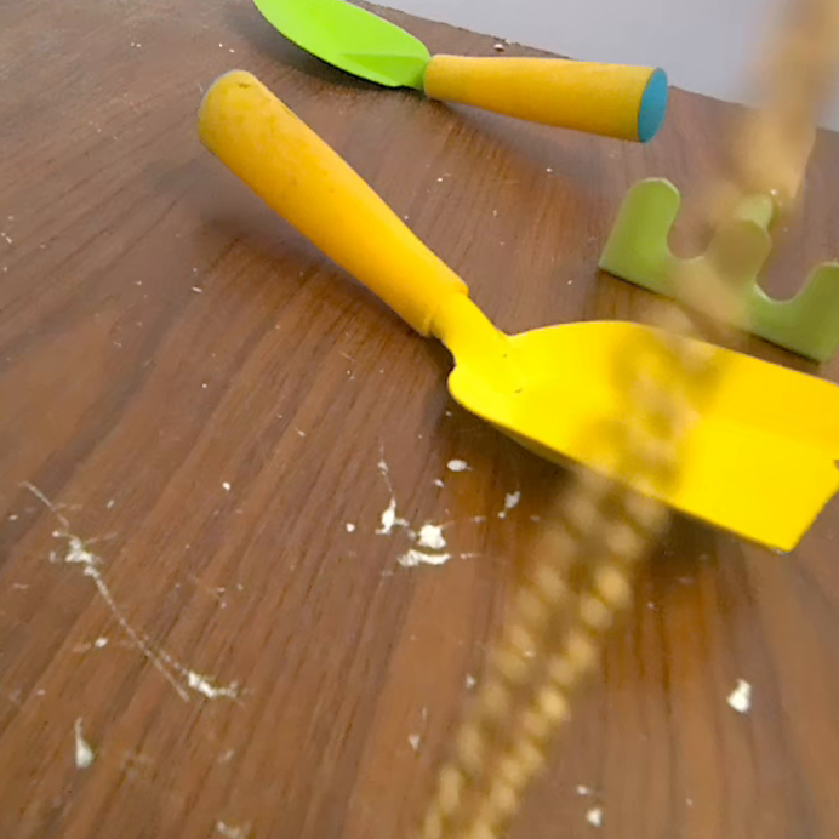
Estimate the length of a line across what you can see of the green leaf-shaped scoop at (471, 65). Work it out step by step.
Physical span ≈ 18.5 cm
Edge pixels: (263, 15), (664, 112)
Apparent span = sqrt((664 - 263)^2 + (112 - 15)^2) = 413 px
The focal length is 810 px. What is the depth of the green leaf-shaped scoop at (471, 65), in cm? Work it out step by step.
Depth = focal length * physical span / apparent span = 810 * 18.5 / 413 = 36.3 cm
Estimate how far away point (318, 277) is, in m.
0.25
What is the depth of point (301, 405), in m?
0.20
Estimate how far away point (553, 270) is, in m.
0.27
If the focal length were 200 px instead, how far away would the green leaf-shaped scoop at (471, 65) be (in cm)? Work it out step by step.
Depth = focal length * physical span / apparent span = 200 * 18.5 / 413 = 9.0 cm
